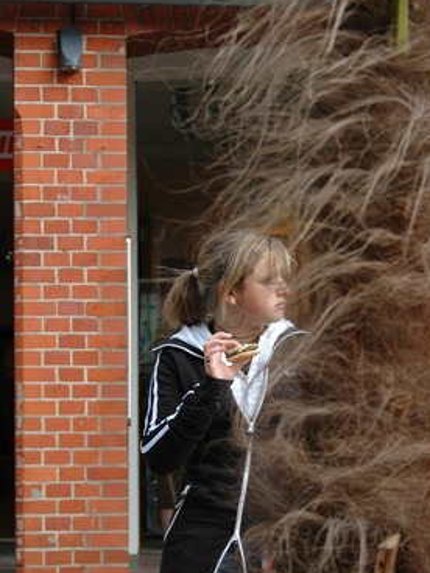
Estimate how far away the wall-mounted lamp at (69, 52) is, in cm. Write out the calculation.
Edges: (69, 26), (69, 72)
Actual size: about 23.1 cm
Size in pixels = 72 - 26 = 46 px
Focal length: about 2280 px
Distance from the camera = focal length * actual size / size in pixels = 2280 * 23.1 / 46 = 1145.0 cm
